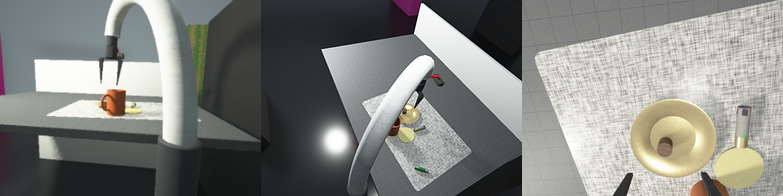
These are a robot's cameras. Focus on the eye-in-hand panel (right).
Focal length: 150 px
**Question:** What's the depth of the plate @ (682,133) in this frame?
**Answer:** 10.0 in

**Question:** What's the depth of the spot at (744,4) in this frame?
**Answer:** 8.3 in

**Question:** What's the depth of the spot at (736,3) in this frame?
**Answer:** 8.3 in

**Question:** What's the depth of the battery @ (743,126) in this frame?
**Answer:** 8.6 in

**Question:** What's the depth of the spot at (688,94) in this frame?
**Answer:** 9.6 in

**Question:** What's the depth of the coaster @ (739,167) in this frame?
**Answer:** 9.8 in

